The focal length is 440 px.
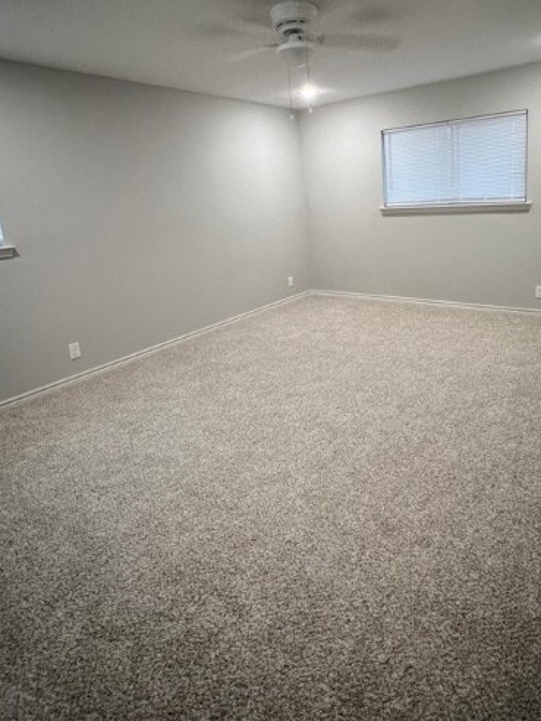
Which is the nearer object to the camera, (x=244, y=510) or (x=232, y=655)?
(x=232, y=655)

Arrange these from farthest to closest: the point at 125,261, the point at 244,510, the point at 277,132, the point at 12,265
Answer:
the point at 277,132, the point at 125,261, the point at 12,265, the point at 244,510

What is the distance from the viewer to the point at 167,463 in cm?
256

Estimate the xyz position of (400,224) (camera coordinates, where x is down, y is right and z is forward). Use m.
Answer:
(-1.54, 1.47, 4.60)

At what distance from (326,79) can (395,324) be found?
94.3 inches

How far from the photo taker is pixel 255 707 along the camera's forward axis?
140 centimetres

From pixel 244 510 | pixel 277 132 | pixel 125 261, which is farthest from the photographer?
pixel 277 132

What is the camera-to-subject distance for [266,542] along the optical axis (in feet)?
6.34

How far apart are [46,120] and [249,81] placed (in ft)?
5.42

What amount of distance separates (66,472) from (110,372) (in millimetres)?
1415

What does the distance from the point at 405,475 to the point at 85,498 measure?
1.53 meters

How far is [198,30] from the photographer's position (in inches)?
94.9

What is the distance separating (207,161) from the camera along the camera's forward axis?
4246 millimetres

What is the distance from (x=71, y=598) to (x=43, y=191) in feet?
8.99

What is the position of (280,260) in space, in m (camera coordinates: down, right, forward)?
(-1.26, 0.15, 5.24)

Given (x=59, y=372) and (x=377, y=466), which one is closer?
(x=377, y=466)

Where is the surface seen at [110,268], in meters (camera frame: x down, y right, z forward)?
(-0.82, -1.32, 3.83)

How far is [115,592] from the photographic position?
1.85 m

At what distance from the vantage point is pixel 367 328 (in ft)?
13.8

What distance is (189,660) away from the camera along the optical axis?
1562mm

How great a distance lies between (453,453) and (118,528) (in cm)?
159

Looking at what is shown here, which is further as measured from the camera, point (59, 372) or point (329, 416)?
point (59, 372)

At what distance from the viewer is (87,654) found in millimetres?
1644
